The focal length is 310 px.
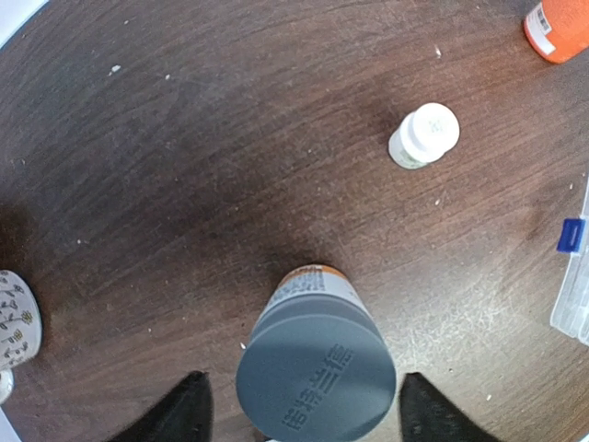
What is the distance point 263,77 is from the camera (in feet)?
0.634

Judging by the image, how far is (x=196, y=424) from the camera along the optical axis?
72 mm

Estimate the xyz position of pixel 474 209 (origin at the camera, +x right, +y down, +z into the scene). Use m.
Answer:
(0.117, -0.014, 0.190)

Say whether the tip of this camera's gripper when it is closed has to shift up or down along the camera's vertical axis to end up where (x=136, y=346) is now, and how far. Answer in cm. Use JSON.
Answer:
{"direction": "down", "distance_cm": 3.5}

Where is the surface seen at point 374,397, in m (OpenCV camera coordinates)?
(0.022, 0.052, 0.087)

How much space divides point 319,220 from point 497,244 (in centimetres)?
12.7

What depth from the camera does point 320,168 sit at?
0.193 m

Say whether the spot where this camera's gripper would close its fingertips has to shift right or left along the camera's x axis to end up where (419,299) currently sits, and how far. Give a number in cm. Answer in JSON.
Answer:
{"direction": "right", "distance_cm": 7.6}

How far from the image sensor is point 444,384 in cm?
19.3

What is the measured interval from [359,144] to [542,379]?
0.248 metres

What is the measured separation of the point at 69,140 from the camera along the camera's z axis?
0.658 ft

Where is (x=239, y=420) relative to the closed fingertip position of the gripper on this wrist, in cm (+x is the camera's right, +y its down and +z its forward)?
(-4.8, 8.9, 10.6)

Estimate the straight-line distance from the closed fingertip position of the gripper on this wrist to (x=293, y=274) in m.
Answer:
0.086

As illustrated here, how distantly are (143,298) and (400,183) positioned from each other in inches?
7.68

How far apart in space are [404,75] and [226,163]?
0.446 feet

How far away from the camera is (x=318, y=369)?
3.42 inches

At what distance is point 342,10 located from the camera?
0.623 ft

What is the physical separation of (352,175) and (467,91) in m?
0.109

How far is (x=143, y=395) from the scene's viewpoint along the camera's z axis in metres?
0.202

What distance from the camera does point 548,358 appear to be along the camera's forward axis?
188 millimetres

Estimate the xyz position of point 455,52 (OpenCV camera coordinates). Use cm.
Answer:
(11.4, -13.4, 18.7)

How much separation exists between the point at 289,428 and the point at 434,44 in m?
0.248
